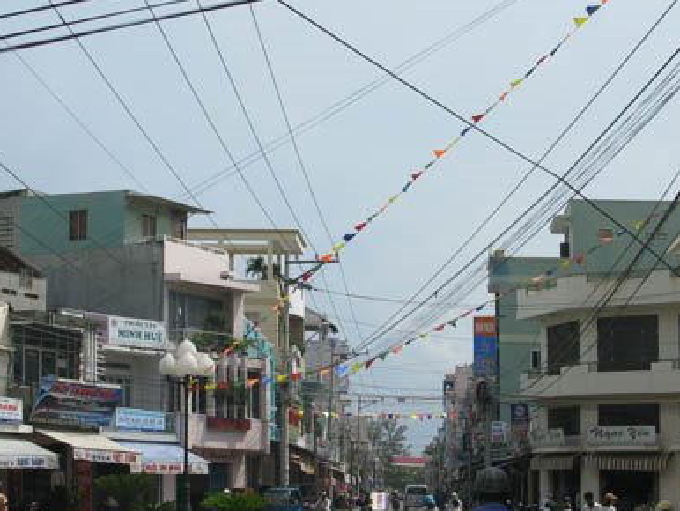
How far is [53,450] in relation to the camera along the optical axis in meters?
47.9

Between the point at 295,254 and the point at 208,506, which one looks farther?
the point at 295,254

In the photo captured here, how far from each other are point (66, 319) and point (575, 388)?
800 inches

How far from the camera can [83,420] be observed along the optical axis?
49599mm

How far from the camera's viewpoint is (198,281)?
56602mm

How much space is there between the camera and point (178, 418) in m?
55.4

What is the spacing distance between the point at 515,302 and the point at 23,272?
30.3 m

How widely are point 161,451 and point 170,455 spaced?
14.5 inches

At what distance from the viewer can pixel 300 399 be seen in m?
77.9

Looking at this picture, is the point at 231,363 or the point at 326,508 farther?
the point at 231,363

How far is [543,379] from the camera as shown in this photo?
5624cm

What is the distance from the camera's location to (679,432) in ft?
172

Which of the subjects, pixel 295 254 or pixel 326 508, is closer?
pixel 326 508

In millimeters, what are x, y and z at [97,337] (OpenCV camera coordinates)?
(-9143, 3090, 51101)

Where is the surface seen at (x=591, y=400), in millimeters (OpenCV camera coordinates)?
(10095, 5844, 54631)

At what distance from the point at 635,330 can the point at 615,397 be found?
2.76m

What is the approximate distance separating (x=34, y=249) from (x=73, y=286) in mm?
2972

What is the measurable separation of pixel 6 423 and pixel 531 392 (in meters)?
23.1

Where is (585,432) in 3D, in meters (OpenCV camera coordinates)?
(9.88, 7.12, 54.61)

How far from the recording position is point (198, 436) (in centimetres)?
5723

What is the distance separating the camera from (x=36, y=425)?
155ft

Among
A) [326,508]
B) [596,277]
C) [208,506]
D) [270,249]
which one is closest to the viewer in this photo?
[208,506]

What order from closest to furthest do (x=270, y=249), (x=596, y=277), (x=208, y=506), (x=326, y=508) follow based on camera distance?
(x=208, y=506)
(x=326, y=508)
(x=596, y=277)
(x=270, y=249)
